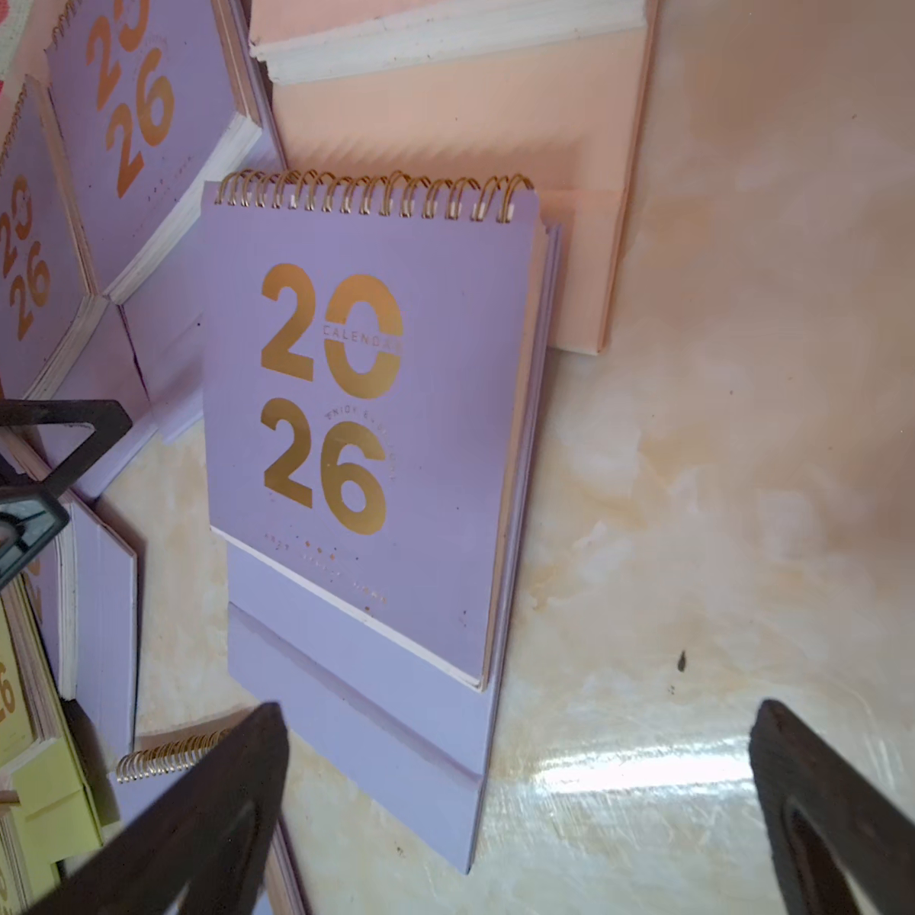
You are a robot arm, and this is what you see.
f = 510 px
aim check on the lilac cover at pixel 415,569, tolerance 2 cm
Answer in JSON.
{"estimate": false}
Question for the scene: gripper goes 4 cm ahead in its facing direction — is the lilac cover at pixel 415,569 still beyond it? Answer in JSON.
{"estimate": true}
